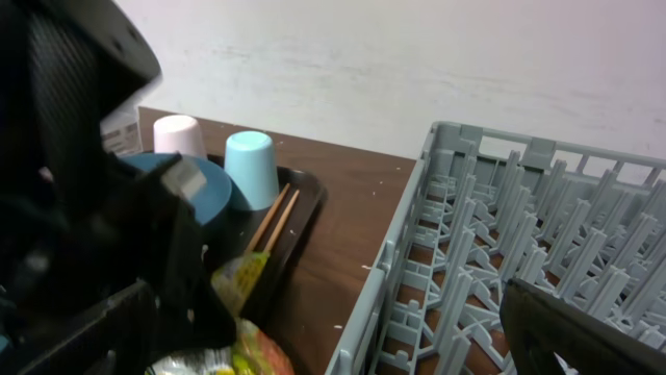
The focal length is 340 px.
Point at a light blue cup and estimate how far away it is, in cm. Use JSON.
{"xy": [251, 168], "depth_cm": 40.8}
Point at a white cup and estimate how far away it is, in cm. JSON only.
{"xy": [177, 129], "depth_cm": 43.9}
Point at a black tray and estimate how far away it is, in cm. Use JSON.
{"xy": [236, 224], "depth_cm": 40.6}
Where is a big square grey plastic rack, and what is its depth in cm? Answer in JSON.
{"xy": [510, 217], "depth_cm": 36.6}
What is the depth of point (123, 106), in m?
0.112
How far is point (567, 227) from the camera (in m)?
0.356
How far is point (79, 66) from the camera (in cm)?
9.3
